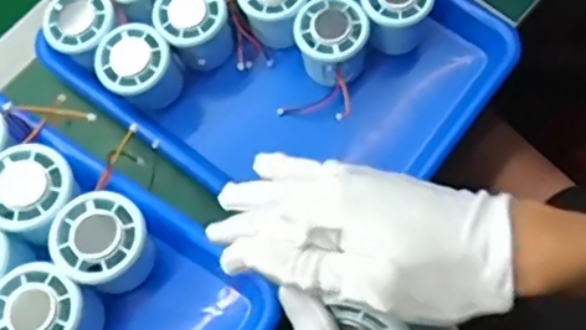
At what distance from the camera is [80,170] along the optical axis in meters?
0.48

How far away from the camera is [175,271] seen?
0.49 meters

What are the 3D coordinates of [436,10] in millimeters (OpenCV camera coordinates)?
(120, -129, 578)

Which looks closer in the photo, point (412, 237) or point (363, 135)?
point (412, 237)

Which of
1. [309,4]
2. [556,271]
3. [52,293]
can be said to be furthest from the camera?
[309,4]

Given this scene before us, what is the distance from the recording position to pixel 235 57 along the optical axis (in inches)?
23.36

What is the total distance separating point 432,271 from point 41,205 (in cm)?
26.4

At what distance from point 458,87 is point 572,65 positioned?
0.60 meters

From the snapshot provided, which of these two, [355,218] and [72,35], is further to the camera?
[72,35]

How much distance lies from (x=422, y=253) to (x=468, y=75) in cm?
29.8

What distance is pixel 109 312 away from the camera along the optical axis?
482mm

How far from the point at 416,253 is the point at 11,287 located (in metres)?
0.26

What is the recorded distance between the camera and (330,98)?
57.1cm

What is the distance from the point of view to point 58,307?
0.43 metres

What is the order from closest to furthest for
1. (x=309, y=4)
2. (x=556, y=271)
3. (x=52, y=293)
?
1. (x=556, y=271)
2. (x=52, y=293)
3. (x=309, y=4)

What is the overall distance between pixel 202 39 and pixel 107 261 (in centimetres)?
19.6

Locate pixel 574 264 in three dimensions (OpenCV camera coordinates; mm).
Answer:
(123, 44, 302)

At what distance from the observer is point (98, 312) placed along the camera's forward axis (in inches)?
18.92

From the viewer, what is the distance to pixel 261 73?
0.60m

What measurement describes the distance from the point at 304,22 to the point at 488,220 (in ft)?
0.89

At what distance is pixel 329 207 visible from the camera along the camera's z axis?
32.3 cm

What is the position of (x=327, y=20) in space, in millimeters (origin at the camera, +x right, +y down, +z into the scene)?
(27, -112, 538)

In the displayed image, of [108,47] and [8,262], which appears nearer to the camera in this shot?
[8,262]
